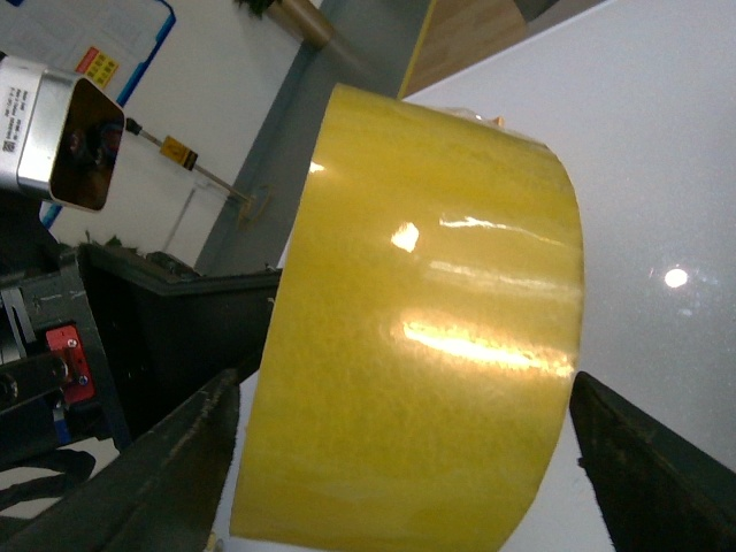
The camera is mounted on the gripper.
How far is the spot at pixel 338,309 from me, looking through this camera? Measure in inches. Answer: 2.9
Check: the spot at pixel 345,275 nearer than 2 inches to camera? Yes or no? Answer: no
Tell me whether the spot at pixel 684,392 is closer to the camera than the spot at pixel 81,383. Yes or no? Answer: no
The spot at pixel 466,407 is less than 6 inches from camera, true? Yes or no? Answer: yes
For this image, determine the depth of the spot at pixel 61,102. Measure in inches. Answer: 5.6
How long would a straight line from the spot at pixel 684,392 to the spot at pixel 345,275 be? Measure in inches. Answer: 13.7
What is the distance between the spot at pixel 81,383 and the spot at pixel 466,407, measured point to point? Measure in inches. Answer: 3.8
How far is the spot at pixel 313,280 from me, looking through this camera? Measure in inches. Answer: 2.9
